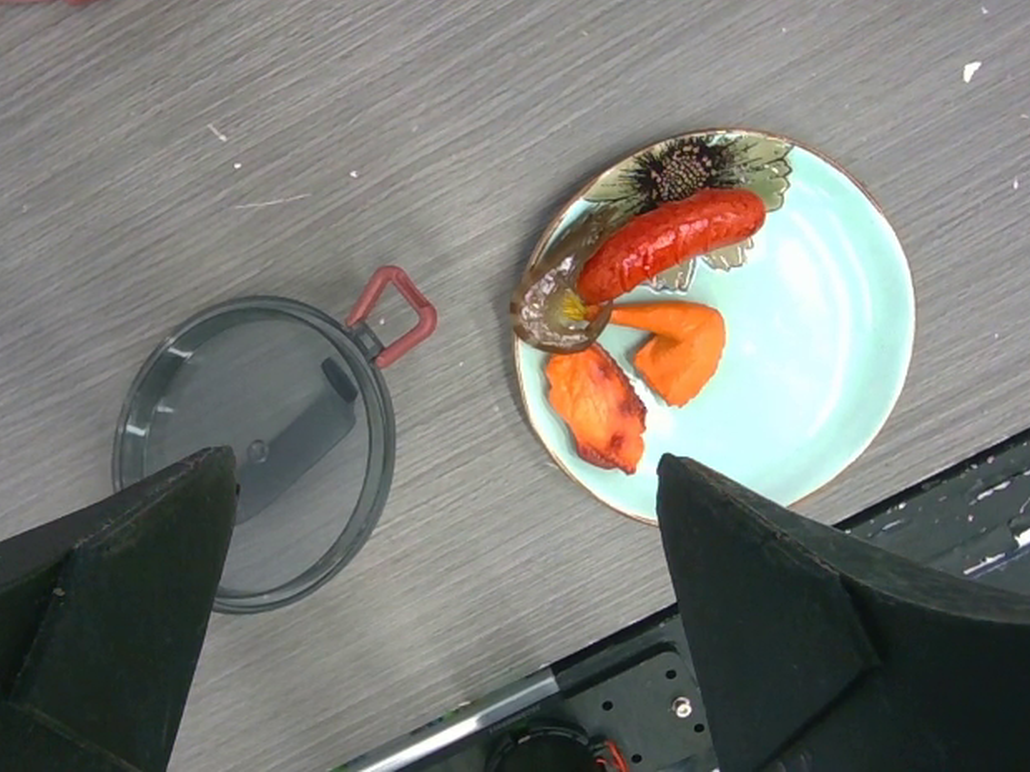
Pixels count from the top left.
closer: the plate or the red sausage:
red sausage
the red sausage width across (millimeters):
27
length (the red sausage) (millimeters):
90
distance from camera to the top lid at column 258, row 382 (millimeters):
367
